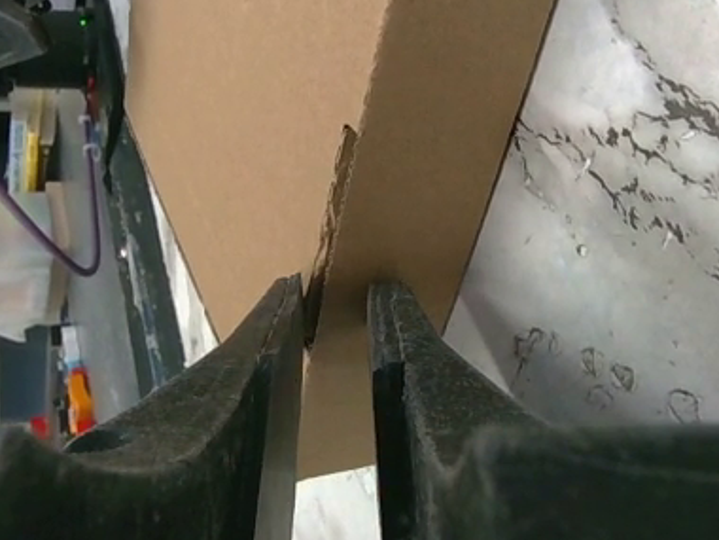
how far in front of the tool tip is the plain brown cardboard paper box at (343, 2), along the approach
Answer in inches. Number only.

1.0

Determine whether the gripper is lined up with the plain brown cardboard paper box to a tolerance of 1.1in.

nope

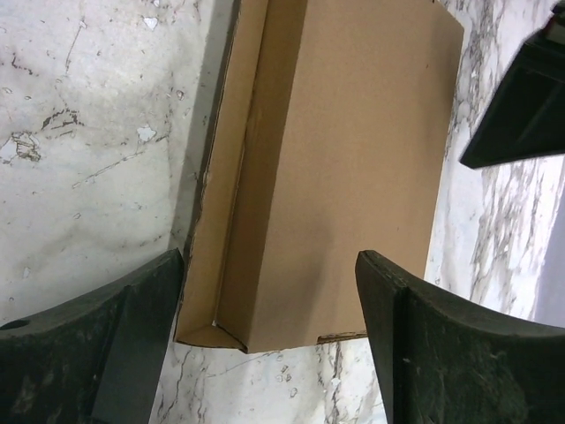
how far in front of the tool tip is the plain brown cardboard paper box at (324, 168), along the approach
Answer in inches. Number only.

1.4

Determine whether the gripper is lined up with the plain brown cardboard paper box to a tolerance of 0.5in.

nope

